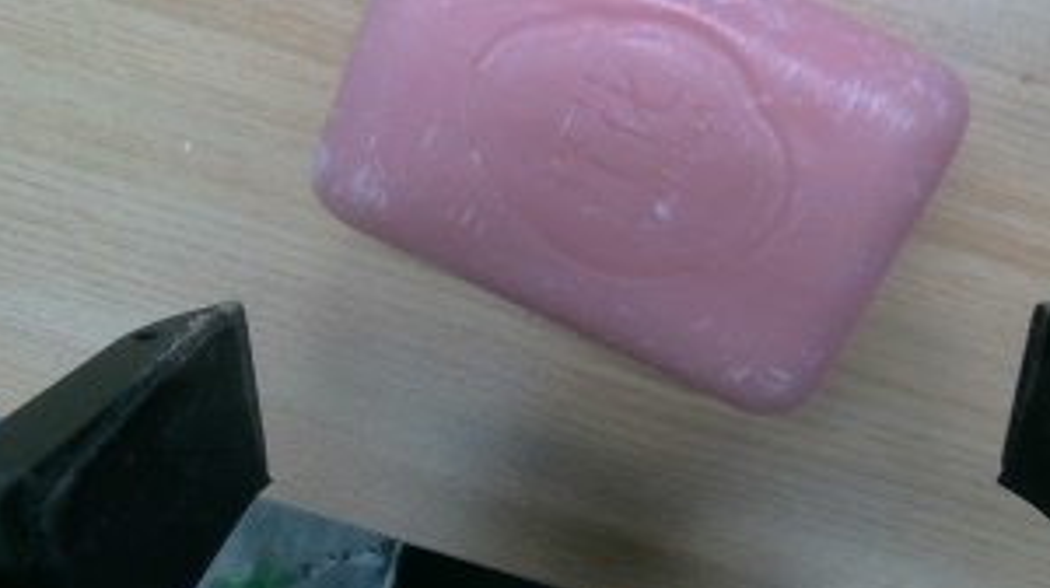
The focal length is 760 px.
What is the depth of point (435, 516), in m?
0.142
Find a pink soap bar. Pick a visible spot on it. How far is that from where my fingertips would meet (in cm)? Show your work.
Where the fingertips would meet: at (650, 348), depth: about 11.2 cm
Pink soap bar: at (642, 138), depth: about 9.5 cm
Forward = object depth - fingertip depth = 9.5 - 11.2 = -1.7 cm
Right of the fingertips: about -0.2 cm
Down from the fingertips: about -2.7 cm
Distance = sqrt(forward^2 + right^2 + down^2) = sqrt((-1.7)^2 + (-0.2)^2 + (-2.7)^2) = 3.2 cm
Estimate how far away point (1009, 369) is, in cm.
12.8
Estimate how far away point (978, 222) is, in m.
0.123
